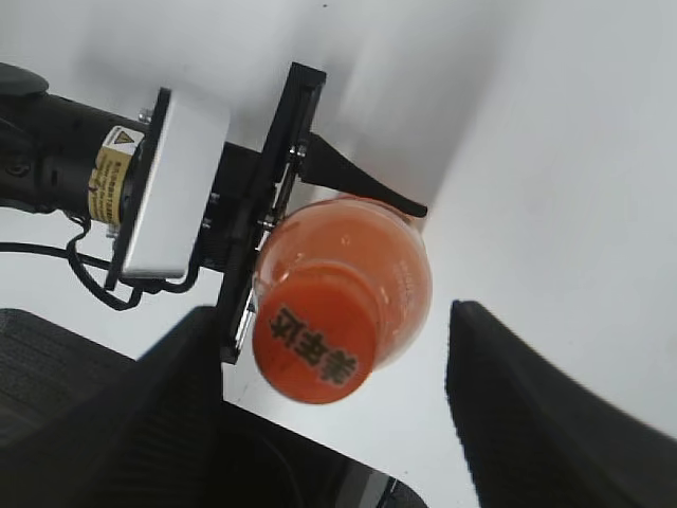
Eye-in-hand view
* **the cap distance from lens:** 11.7 cm
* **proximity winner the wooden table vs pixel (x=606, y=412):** No wooden table in this image
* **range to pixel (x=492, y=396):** 9.2 cm
